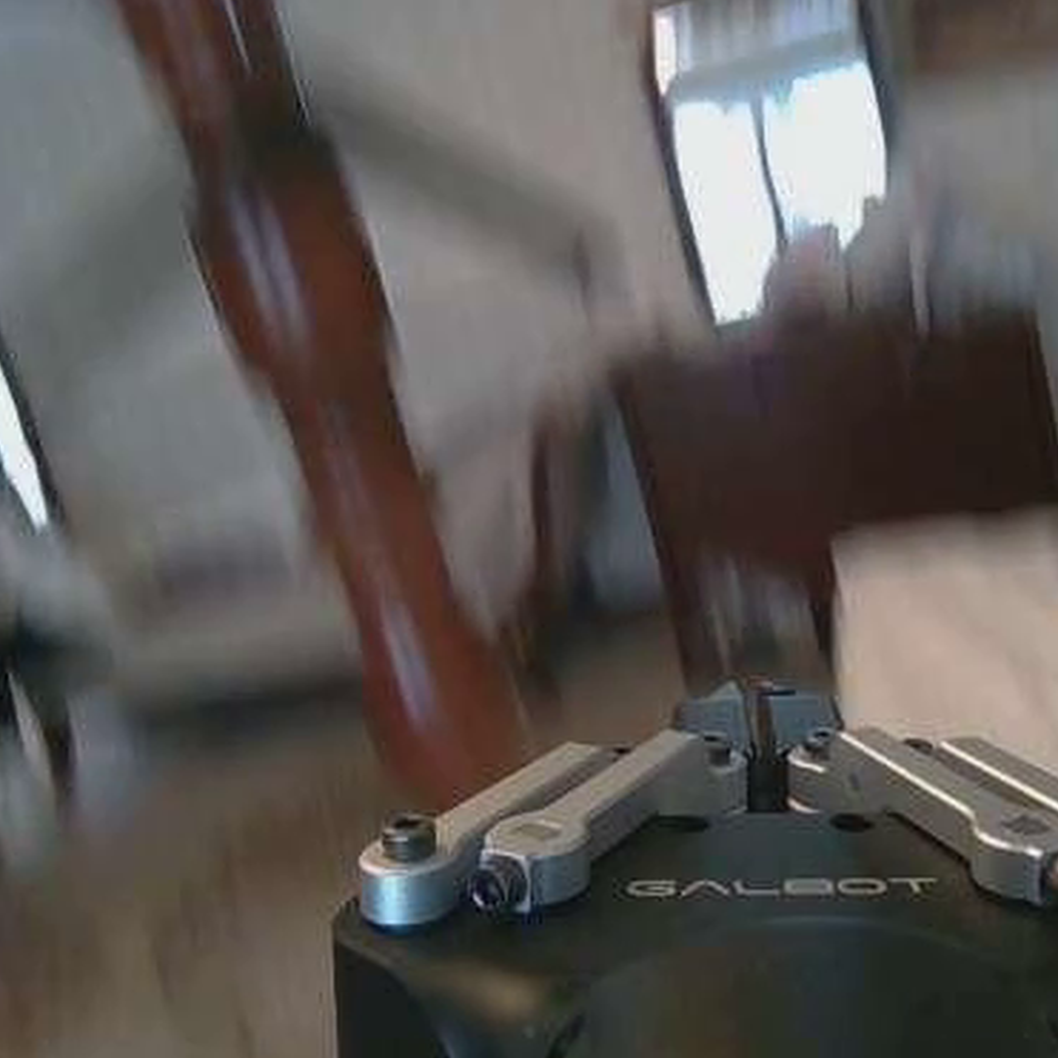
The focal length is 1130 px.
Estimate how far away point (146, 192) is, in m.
3.60
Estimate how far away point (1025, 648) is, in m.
1.28
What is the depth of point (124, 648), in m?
3.20
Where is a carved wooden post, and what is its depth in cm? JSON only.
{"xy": [278, 238], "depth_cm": 51.4}
